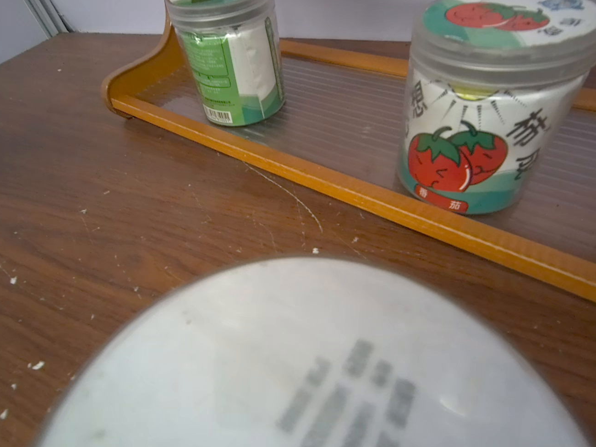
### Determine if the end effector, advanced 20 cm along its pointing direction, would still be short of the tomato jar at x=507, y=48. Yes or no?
no

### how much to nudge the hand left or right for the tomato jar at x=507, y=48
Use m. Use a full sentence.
The lateral move that lines the hand up with the tomato jar at x=507, y=48 is 0.090 m right.

